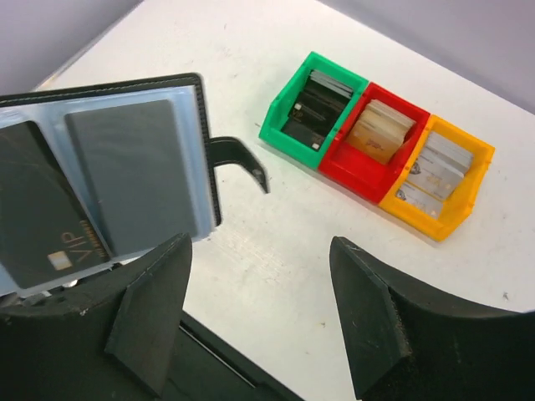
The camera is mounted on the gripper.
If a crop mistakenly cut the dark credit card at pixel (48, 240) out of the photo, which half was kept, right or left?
right

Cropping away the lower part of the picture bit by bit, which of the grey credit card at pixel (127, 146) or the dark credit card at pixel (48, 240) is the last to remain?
the grey credit card

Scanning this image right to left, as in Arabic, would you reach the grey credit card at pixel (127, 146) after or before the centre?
after

